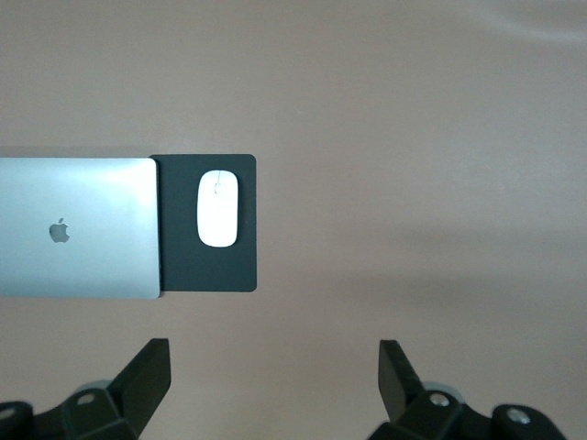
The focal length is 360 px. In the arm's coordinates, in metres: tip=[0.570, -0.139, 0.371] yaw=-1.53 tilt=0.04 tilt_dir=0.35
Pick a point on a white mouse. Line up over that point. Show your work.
White mouse: at (218, 183)
Spot straight below the gripper: (293, 252)
Gap right in the picture ≈ -0.106 m
Gap up in the picture ≈ 0.104 m
Picture right, in the arm's axes = (cos(yaw), sin(yaw)) = (cos(-1.53), sin(-1.53)) = (0.041, -0.999)
Picture up, in the arm's axes = (-sin(yaw), cos(yaw)) = (0.999, 0.041)
Move = gap right × picture right + gap up × picture up = -0.106 × (0.041, -0.999) + 0.104 × (0.999, 0.041) = (0.100, 0.110) m
Goal = tip + move = (0.570, -0.139) + (0.100, 0.110) = (0.670, -0.029) m
Length of the move = √(0.100² + 0.110²) = 0.149 m
Lined up before the move (within 0.02 m)? 0.149 ≥ 0.02, so no
